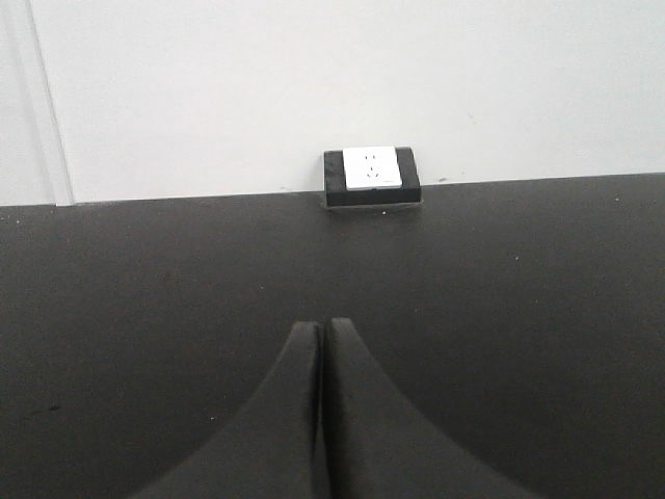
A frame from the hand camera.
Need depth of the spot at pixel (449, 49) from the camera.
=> 80.4 cm.
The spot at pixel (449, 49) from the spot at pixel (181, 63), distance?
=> 41.8 cm.
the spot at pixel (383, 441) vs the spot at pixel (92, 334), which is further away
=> The spot at pixel (92, 334).
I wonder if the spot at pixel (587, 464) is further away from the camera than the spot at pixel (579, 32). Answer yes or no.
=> No.
